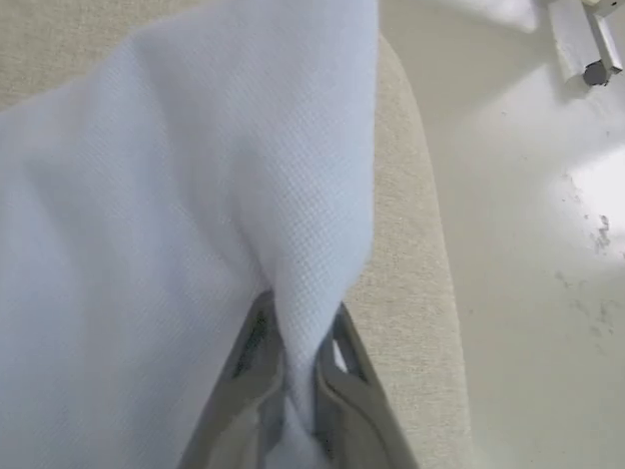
[INFO] the spot at pixel 55,461 to the spot at pixel 179,129 dist (cm): 8
[INFO] true distance the spot at pixel 138,115 to the spot at pixel 569,153 (cm): 119
[INFO] the spot at pixel 565,94 → the spot at pixel 131,147 length (cm): 130
